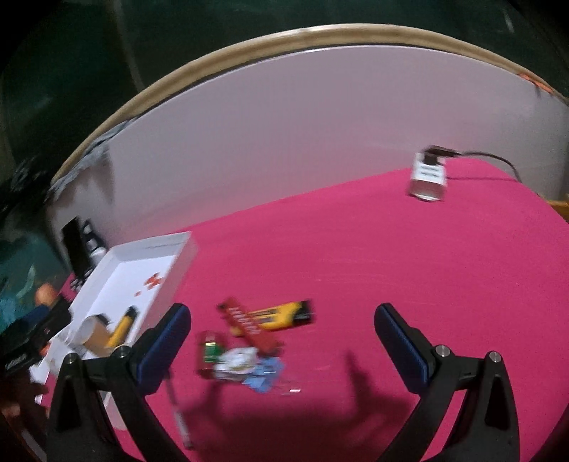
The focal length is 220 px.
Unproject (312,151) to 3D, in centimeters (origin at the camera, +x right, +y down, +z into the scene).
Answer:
(5.2, -15.0, 34.9)

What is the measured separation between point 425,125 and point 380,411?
17.50 inches

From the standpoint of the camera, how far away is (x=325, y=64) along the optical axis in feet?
0.849

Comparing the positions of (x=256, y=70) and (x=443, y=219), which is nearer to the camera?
(x=443, y=219)

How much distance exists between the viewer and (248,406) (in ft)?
0.469

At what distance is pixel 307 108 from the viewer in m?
0.305

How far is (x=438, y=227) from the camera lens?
227 millimetres

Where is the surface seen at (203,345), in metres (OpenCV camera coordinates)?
(-0.071, 0.096, 0.173)

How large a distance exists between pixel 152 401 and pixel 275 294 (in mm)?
189

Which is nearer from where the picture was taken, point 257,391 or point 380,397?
point 380,397

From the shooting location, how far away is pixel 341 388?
137mm

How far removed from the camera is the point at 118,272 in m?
0.369

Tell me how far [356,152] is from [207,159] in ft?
0.861

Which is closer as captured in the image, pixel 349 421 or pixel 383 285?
pixel 349 421

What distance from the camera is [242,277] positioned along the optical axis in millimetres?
268

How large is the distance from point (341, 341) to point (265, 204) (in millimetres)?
284

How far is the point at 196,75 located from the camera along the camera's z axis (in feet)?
0.932
